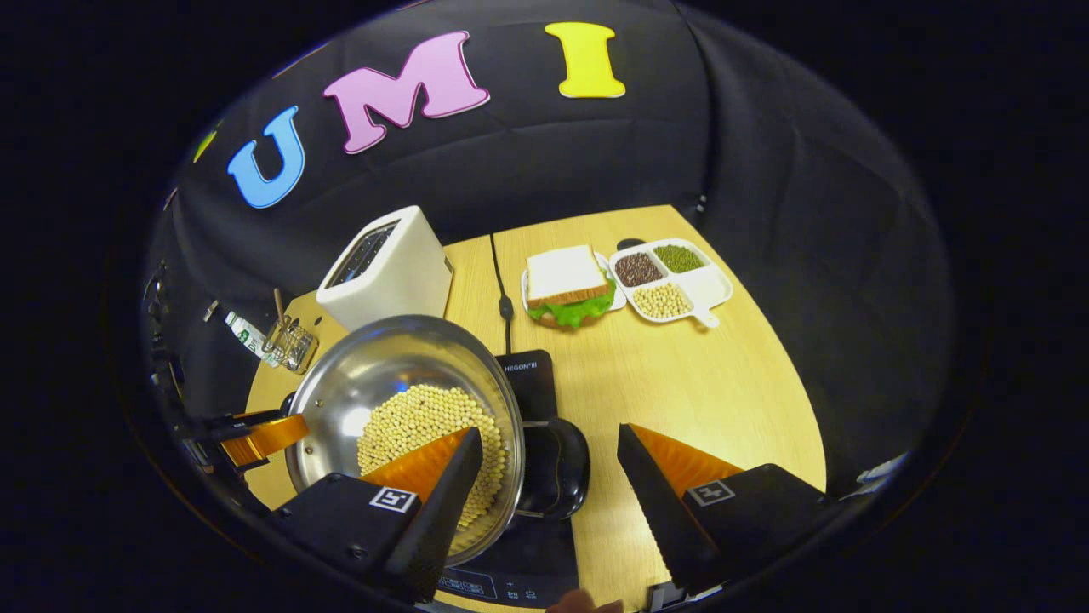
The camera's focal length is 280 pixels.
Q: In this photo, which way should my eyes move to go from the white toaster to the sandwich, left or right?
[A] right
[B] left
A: [A] right
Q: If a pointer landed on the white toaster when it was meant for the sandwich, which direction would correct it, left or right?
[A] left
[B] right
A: [B] right
